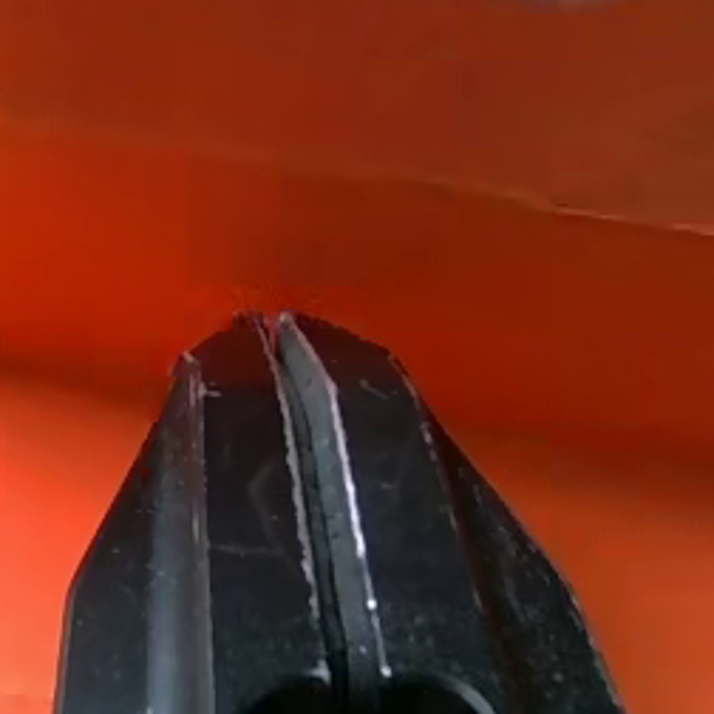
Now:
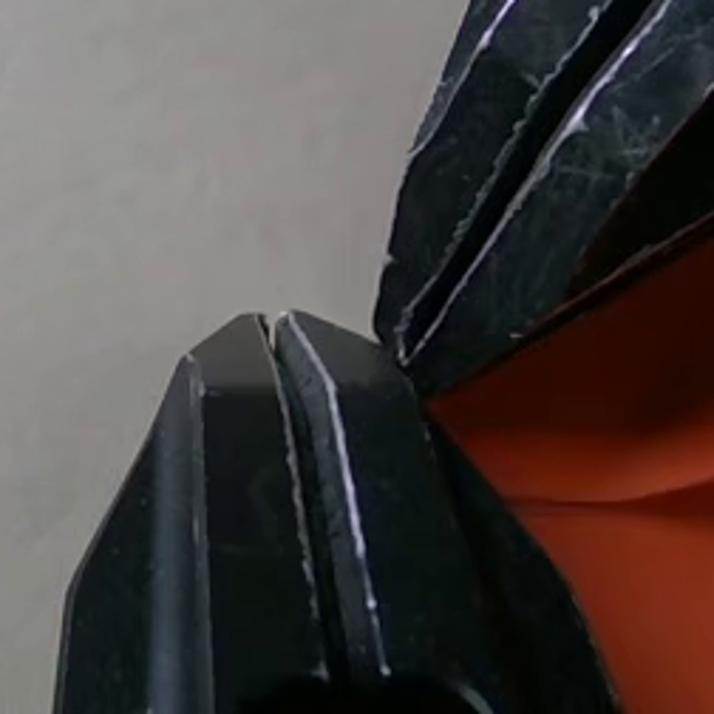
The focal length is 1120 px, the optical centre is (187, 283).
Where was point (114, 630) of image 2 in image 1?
on the gripper
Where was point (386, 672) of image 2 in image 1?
on the gripper
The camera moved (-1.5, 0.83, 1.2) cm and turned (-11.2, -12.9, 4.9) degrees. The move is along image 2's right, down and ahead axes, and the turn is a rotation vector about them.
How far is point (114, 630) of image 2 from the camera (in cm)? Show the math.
In image 1: it moves with the camera, so can't triangulate
Depth ≈ 6.3 cm
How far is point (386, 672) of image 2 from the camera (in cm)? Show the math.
In image 1: it moves with the camera, so can't triangulate
Depth ≈ 5.7 cm
